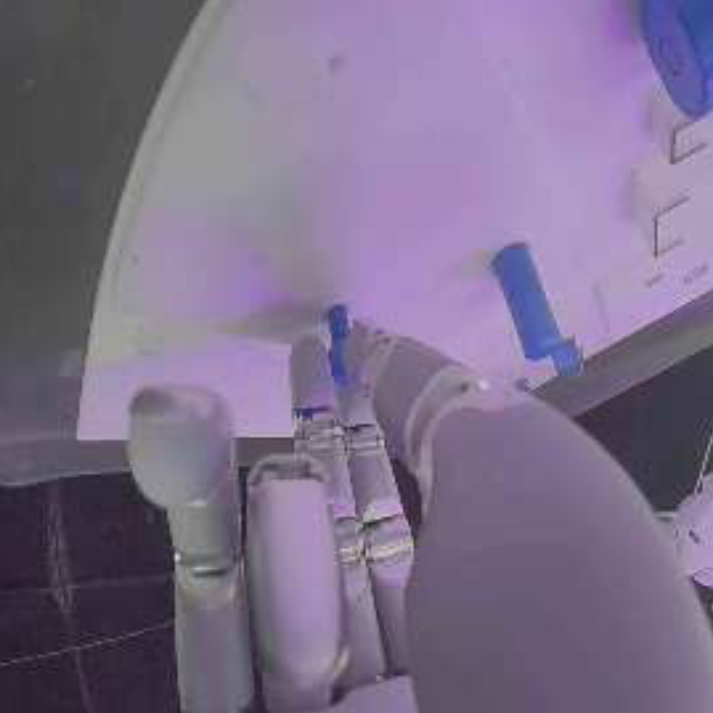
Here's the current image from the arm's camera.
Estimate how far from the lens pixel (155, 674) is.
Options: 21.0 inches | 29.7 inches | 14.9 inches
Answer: 21.0 inches
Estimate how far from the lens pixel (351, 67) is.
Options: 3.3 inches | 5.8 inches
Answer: 3.3 inches
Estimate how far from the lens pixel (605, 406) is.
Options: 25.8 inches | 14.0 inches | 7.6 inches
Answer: 25.8 inches
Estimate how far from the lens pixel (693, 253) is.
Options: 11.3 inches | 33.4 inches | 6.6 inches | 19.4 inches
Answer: 6.6 inches
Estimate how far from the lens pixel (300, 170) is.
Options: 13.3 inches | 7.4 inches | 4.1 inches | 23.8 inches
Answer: 4.1 inches
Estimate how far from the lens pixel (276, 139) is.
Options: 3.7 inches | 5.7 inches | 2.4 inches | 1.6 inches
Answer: 3.7 inches
